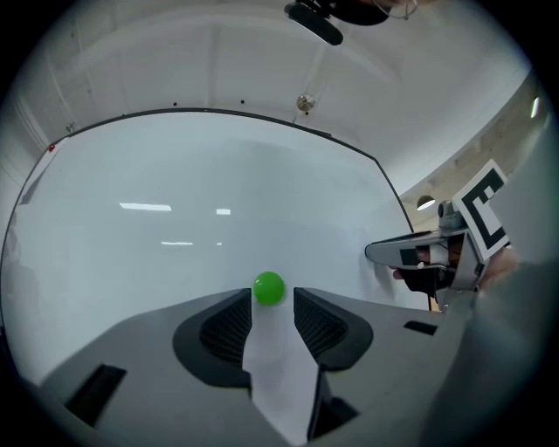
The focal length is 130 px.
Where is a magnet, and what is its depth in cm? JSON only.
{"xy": [268, 287], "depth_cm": 11.2}
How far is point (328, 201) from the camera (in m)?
0.196
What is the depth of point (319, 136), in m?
0.292
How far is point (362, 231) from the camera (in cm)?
19.5
